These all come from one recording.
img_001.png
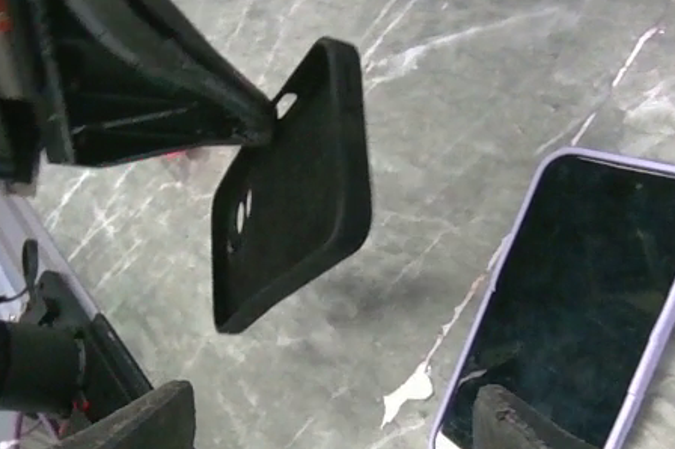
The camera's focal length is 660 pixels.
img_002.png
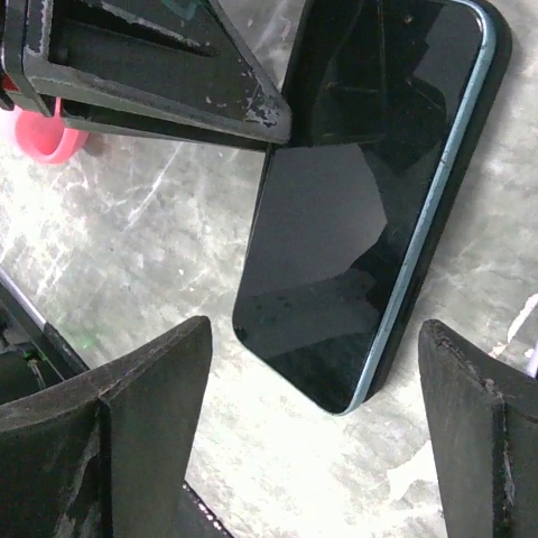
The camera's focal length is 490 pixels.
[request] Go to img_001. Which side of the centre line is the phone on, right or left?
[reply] right
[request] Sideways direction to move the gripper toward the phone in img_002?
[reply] right
